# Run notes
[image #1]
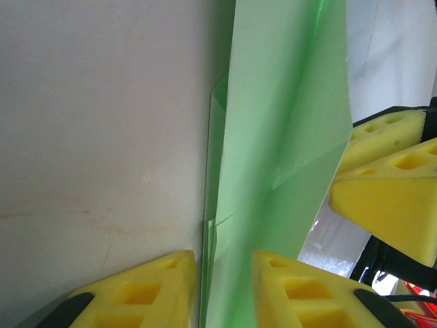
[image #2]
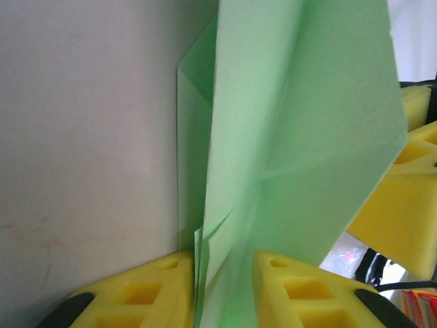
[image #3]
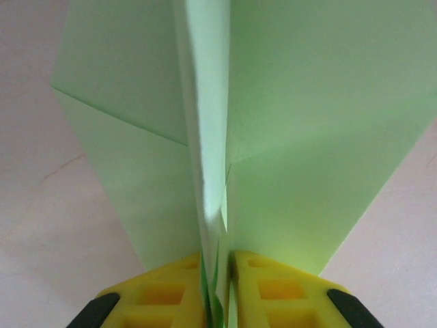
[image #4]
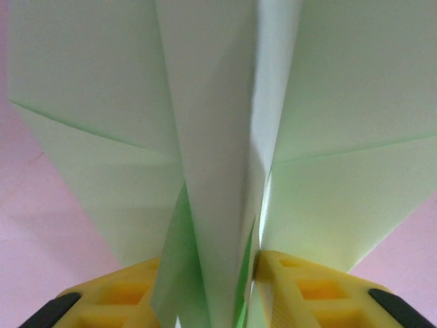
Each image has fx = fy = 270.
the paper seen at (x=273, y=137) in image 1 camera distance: 11 centimetres
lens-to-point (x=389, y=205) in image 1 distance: 10 centimetres
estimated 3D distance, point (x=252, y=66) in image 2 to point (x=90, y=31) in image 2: 4 centimetres
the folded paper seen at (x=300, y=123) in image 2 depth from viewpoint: 9 centimetres
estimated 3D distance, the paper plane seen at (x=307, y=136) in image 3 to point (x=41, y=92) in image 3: 8 centimetres
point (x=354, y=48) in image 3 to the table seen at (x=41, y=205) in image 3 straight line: 11 centimetres
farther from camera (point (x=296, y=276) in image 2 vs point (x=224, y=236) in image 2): point (x=224, y=236) in image 2
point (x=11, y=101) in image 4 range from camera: 8 centimetres
